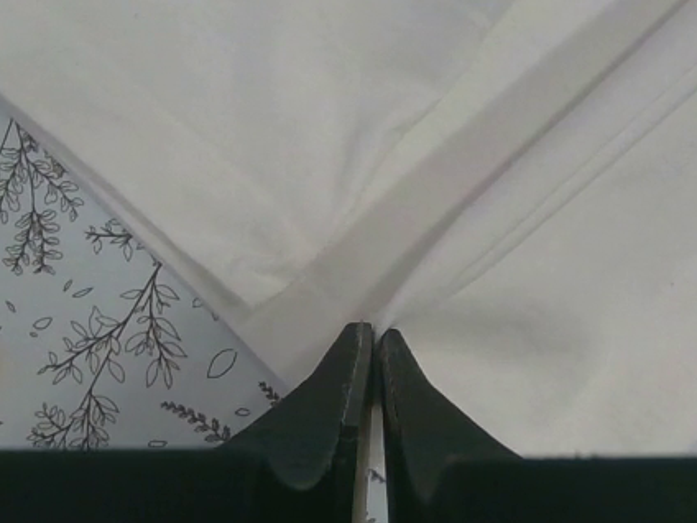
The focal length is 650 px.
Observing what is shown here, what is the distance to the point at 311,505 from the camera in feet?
0.141

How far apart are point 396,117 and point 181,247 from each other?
0.069 metres

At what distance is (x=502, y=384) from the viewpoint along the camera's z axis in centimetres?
18.4

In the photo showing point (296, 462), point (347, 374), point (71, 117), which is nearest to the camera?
point (296, 462)

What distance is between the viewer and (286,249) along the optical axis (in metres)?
0.179

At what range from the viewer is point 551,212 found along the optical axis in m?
0.179

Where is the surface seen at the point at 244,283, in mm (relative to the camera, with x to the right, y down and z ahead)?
(-28, 6, 179)

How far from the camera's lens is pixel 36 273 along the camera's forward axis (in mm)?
181

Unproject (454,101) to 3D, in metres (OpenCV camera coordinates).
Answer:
(0.030, -0.045, 0.180)

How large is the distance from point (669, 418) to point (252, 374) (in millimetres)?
122

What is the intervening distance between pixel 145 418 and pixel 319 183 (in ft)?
0.271

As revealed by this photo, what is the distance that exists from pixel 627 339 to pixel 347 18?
12.1 centimetres

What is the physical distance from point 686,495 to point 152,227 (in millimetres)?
165

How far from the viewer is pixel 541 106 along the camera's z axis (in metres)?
0.180

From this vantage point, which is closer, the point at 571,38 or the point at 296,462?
the point at 296,462

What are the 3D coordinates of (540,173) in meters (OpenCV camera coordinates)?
(0.054, -0.025, 0.178)

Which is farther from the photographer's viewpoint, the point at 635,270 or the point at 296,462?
the point at 635,270

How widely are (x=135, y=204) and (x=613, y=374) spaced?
14.3cm

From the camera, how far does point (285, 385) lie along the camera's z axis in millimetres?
185

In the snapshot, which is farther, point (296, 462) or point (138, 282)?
point (138, 282)

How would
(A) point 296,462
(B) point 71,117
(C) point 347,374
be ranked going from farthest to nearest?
(B) point 71,117 > (C) point 347,374 > (A) point 296,462

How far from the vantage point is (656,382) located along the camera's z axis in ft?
0.602

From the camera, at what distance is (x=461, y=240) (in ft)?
0.586
